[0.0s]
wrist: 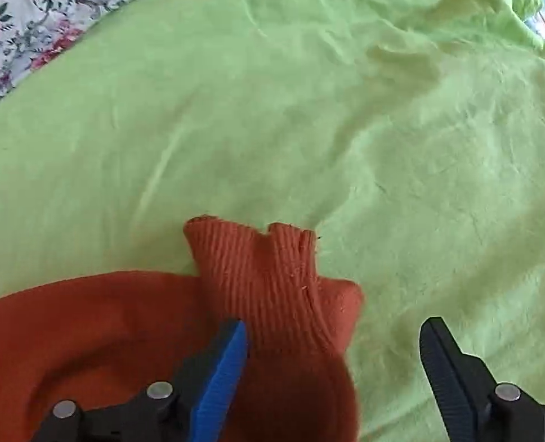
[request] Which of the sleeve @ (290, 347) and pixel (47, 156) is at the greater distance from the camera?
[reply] Pixel (47, 156).
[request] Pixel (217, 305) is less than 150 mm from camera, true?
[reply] yes
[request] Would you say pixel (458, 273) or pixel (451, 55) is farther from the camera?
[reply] Pixel (451, 55), I'd say.
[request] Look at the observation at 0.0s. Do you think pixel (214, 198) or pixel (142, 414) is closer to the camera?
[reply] That's pixel (142, 414).
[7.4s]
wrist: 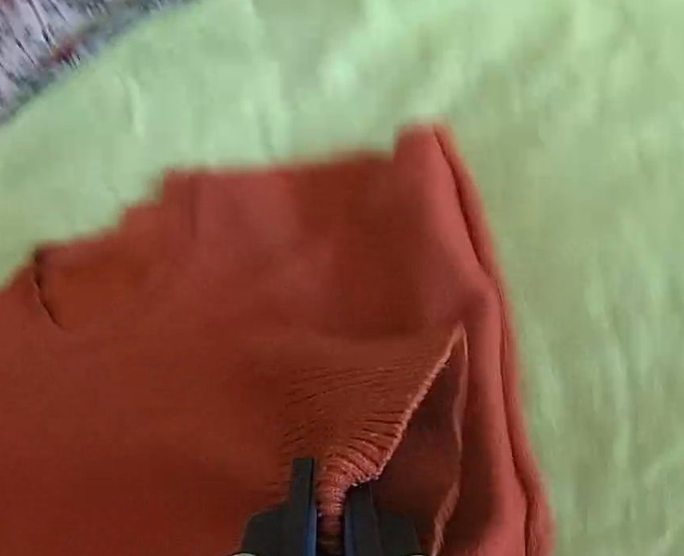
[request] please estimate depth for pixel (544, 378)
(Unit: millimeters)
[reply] That's 152 mm.
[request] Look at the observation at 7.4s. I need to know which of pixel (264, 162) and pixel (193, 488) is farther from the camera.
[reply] Pixel (264, 162), it's more distant.
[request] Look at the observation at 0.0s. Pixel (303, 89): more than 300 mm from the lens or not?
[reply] no
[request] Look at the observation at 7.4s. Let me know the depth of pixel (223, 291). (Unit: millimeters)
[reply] About 215 mm from the camera.
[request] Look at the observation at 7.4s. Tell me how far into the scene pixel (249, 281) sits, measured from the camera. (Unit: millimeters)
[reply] Roughly 211 mm.
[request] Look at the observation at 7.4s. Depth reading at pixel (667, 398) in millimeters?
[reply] 126 mm.
